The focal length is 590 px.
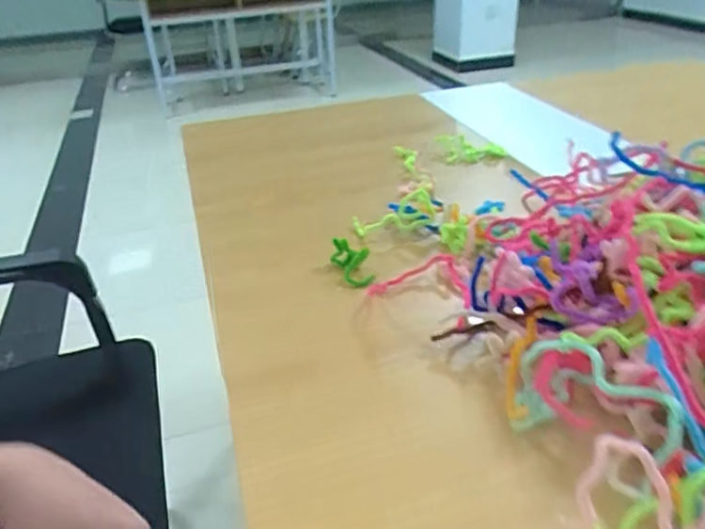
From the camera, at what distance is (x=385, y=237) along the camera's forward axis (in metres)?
0.742

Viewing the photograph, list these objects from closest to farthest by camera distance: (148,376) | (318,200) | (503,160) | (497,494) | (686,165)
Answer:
(497,494) < (686,165) < (318,200) < (503,160) < (148,376)

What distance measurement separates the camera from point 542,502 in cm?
40.5

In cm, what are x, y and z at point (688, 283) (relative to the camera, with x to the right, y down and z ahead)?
(25.4, 1.5, 44.9)

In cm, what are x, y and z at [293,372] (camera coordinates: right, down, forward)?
(-5.4, 9.9, 54.5)

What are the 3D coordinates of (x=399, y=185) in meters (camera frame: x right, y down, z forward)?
(0.070, -0.119, 0.900)

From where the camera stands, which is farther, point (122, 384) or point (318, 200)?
point (122, 384)

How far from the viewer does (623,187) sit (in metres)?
0.602

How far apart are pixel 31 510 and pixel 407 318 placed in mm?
357

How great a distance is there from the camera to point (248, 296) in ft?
2.195

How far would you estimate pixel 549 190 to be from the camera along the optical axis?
2.444ft

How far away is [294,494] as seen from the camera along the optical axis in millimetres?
423

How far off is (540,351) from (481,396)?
66 mm

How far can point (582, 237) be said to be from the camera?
591 mm

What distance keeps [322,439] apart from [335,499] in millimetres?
60

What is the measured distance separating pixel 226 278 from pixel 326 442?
295 millimetres

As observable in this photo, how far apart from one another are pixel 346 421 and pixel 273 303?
0.643 feet

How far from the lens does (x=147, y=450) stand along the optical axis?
110.7cm

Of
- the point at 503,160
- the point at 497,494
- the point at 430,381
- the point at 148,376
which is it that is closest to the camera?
the point at 497,494

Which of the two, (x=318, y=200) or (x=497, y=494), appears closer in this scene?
(x=497, y=494)

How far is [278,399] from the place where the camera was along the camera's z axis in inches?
20.44

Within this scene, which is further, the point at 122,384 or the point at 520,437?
the point at 122,384

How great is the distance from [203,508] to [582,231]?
3.964ft
